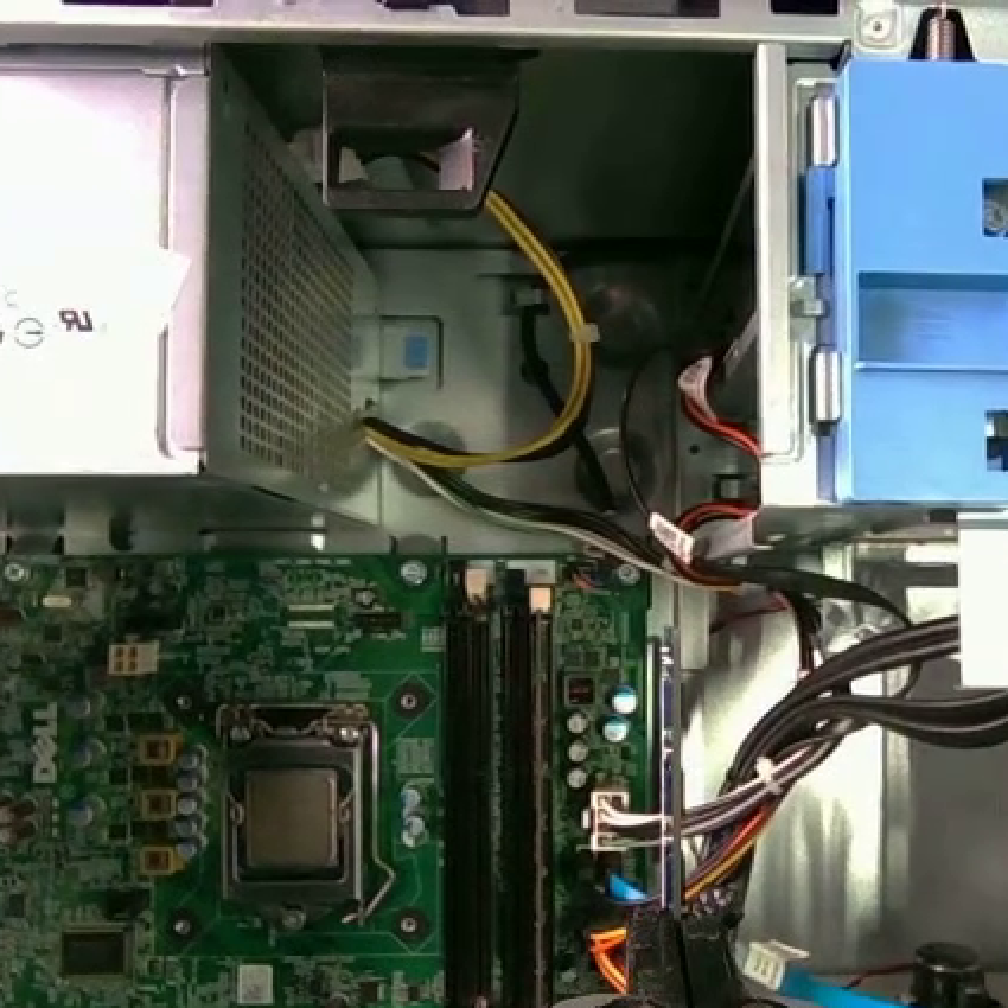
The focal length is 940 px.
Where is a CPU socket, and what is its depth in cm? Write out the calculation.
Location: (304, 757)
Edge pixels: (297, 705), (297, 907)
Size in pixels = 907 - 705 = 202 px
Actual size ≈ 6.6 cm
Depth = focal length * actual size / size in pixels = 940 * 6.6 / 202 = 30.7 cm
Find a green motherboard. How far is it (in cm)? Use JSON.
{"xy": [231, 793], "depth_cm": 30.8}
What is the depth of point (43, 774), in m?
0.312
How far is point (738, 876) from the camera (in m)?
0.270
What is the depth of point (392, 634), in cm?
31.8
